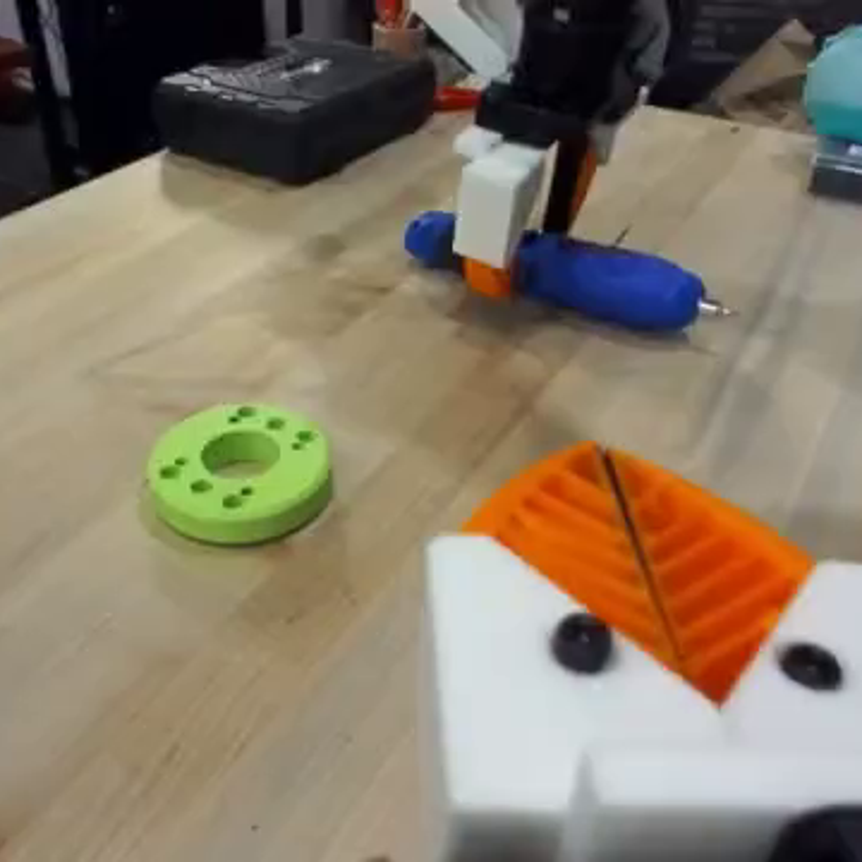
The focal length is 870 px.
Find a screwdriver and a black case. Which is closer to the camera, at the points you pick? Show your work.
Screwdriver: pixel (621, 286), depth ≈ 53.9 cm
Black case: pixel (276, 118), depth ≈ 71.0 cm
Depths: 53.9 < 71.0
Closer to the camera: screwdriver
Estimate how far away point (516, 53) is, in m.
0.50
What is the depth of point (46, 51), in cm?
198.8
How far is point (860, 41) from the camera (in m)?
0.72
